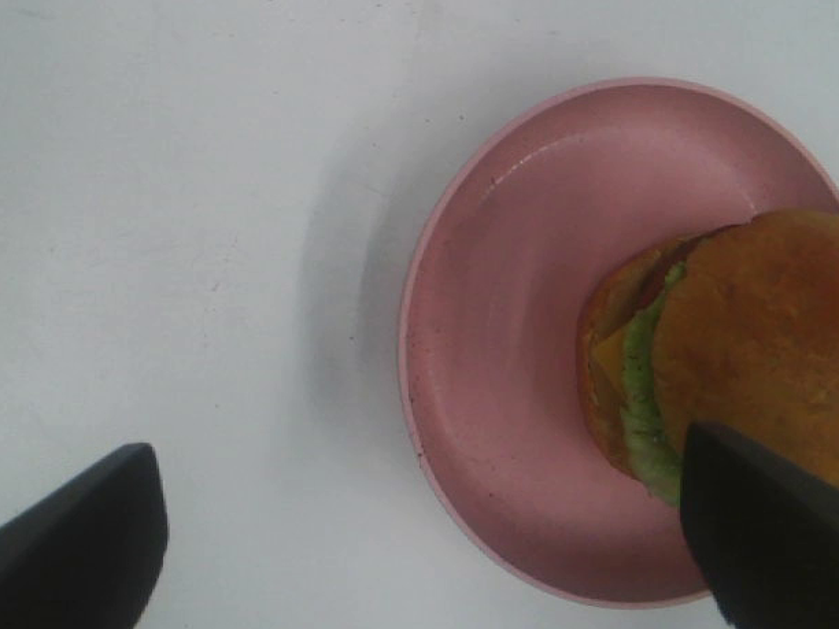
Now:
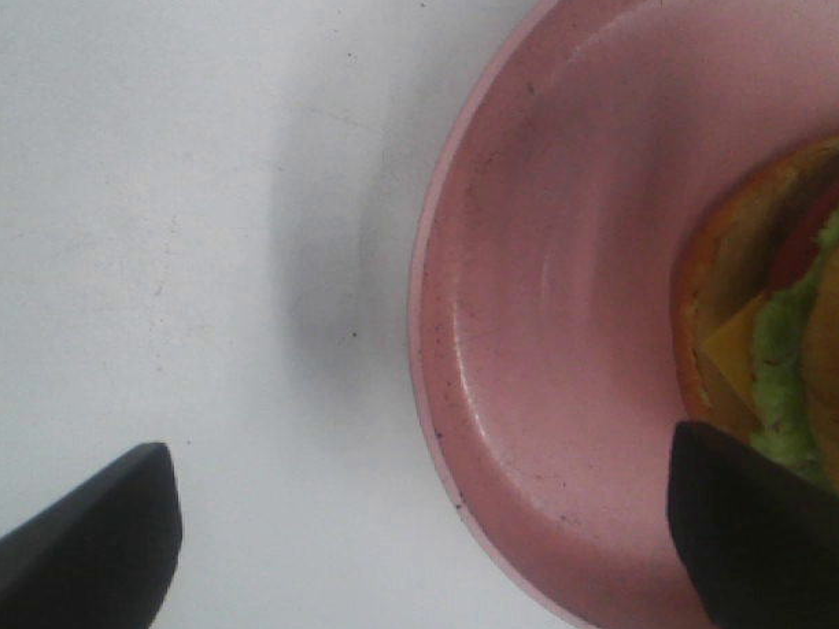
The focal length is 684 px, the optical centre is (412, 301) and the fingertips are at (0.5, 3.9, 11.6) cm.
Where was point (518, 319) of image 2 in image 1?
[471, 340]
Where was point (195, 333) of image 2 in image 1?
[236, 322]
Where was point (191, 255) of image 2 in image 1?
[243, 265]
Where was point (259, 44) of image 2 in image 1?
[315, 129]
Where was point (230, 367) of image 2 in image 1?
[259, 352]
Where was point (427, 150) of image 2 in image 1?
[419, 214]
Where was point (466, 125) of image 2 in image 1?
[448, 199]
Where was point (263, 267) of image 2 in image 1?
[293, 281]
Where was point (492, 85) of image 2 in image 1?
[468, 175]
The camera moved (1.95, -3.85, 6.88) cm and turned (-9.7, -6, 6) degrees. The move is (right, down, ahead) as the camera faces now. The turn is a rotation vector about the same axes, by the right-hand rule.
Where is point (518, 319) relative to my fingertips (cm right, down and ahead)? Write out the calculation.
In image 1: (471, 340)
Lens distortion: small
Without the rotation = (471, 340) rotated by (9.7, 6, -6) degrees = (542, 213)
Shift in y = 213 - 319 = -106 px
Pixels from centre = 213 - 301 = -88 px
Depth = (focal length * move down - pixels from centre * move ahead) / shift = (684 * (-3.85) - (-88) * 6.88) / (-106) = (-2633.4 - (-605.44)) / (-106) = -2027.96 / (-106) = 19.1 cm
Right of the camera = (x - centre x) * depth / focal length = (518 - 412) * 19.1 / 684 = 3.0 cm
Down from the camera = (y - centre y) * depth / focal length = (319 - 301) * 19.1 / 684 = 0.5 cm
Offset = (right, down, depth) - fingertips = (3.0, 0.5, 19.1) - (0.5, 3.9, 11.6) = (2.5, -3.4, 7.5) cm
If I closed now, would that point be between the fingertips? no
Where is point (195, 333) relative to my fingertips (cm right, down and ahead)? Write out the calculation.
In image 1: (236, 322)
Lens distortion: small
Without the rotation = (236, 322) rotated by (9.7, 6, -6) degrees = (307, 221)
Shift in x = 307 - 195 = 112 px
Pixels from centre = 307 - 412 = -105 px
Depth = (focal length * move right - pixels from centre * move ahead) / shift = (684 * 1.95 - (-105) * 6.88) / 112 = (1333.8 - (-722.4)) / 112 = 2056.2 / 112 = 18.4 cm
Right of the camera = (x - centre x) * depth / focal length = (195 - 412) * 18.4 / 684 = -5.8 cm
Down from the camera = (y - centre y) * depth / focal length = (333 - 301) * 18.4 / 684 = 0.9 cm
Offset = (right, down, depth) - fingertips = (-5.8, 0.9, 18.4) - (0.5, 3.9, 11.6) = (-6.3, -3.0, 6.8) cm
If I closed now, would that point be between the fingertips? no
